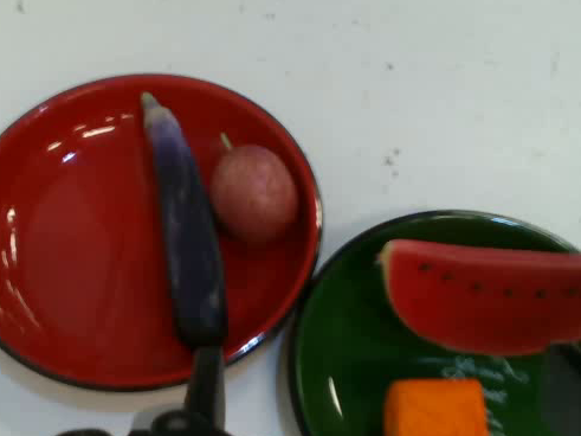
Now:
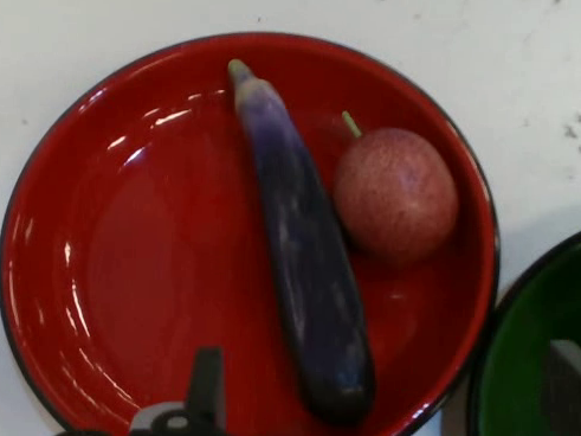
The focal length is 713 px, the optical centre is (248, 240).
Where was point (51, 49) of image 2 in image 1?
[6, 77]
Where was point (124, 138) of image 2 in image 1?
[59, 144]
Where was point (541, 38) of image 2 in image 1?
[375, 92]
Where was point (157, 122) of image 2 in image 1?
[85, 135]
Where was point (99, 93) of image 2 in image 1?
[42, 110]
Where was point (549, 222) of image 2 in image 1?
[367, 221]
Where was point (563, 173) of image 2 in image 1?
[380, 187]
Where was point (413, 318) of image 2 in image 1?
[263, 283]
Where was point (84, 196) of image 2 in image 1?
[25, 187]
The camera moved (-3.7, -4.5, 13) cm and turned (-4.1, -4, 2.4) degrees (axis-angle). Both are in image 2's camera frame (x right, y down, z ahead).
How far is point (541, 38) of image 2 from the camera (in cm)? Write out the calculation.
Same point in image 1: (375, 92)
Lens distortion: small
Corrected for the turn = (375, 92) rotated by (4.1, 4, -2.4) degrees = (422, 29)
Disparity in x = 422 - 541 = -119 px
Pixels from centre = 422 - 248 = 174 px
Depth = (focal length * move right - pixels from centre * move ahead) / disparity = (713 * (-3.7) - 174 * 13) / (-119) = (-2638.1 - 2262) / (-119) = -4900.1 / (-119) = 41.2 cm
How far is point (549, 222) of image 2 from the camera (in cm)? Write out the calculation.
Same point in image 1: (367, 221)
Lens distortion: small
Corrected for the turn = (367, 221) rotated by (4.1, 4, -2.4) degrees = (418, 163)
Disparity in x = 418 - 549 = -131 px
Pixels from centre = 418 - 248 = 170 px
Depth = (focal length * move right - pixels from centre * move ahead) / disparity = (713 * (-3.7) - 170 * 13) / (-131) = (-2638.1 - 2210) / (-131) = -4848.1 / (-131) = 37.0 cm
